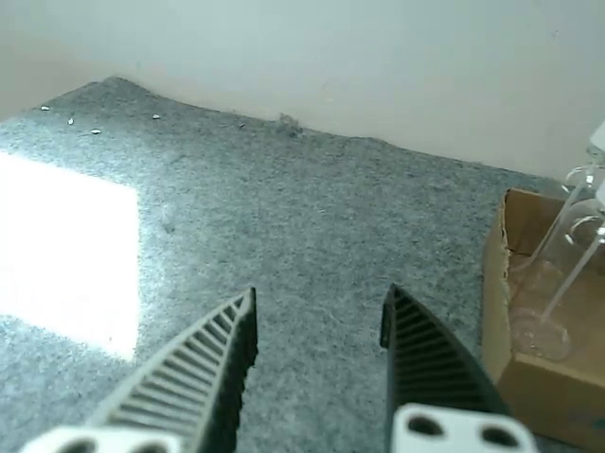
the depth at pixel [233, 113] (centimetres)?
approximately 53.2 cm
In terms of distance from the camera, does the carpet seen at [284, 217] exceed pixel [209, 329]?
yep
Determine whether pixel [539, 79] or pixel [596, 250] is closer to the camera.
pixel [596, 250]
How long would a straight line from pixel [233, 113] to the carpet seen at [284, 217] be (centimetres)?
approximately 22.4 cm
